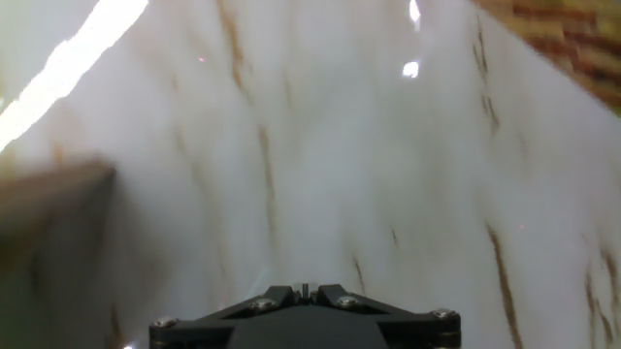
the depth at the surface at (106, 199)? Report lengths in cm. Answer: Roughly 32.7 cm from the viewpoint.
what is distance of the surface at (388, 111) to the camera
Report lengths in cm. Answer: Roughly 32.0 cm from the viewpoint.
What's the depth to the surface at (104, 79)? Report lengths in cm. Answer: It's 33.5 cm away.
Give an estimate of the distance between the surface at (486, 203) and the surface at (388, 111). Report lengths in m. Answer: 0.095 m or so.
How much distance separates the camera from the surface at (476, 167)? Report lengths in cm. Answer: I'd say 31.2 cm.
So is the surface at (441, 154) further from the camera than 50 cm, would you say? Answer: No.
